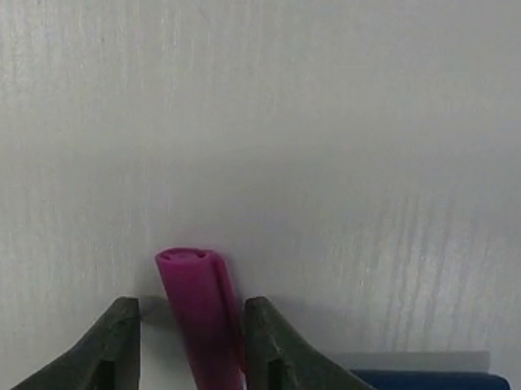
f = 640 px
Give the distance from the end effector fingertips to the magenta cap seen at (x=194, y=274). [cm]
1.4 cm
